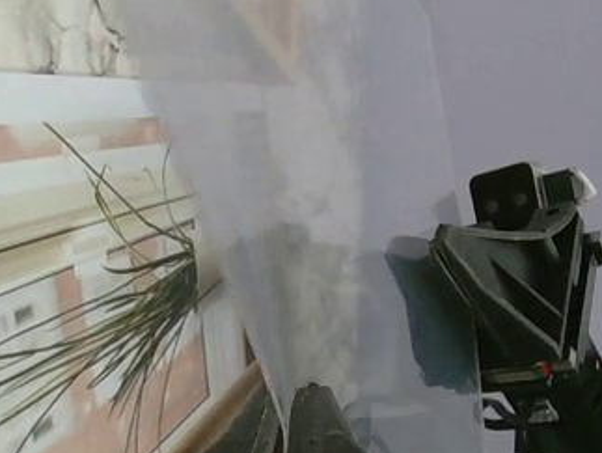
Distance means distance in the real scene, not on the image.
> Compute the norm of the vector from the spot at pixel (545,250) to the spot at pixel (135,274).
19.3 cm
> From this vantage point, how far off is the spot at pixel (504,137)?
85.3 cm
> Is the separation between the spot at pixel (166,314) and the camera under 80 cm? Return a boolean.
True
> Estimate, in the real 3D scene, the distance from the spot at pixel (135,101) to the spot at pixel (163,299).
9.2 cm
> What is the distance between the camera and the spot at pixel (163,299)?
35.2 cm
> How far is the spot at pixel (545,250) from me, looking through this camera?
34.9 cm
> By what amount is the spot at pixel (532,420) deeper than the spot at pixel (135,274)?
5.4 cm
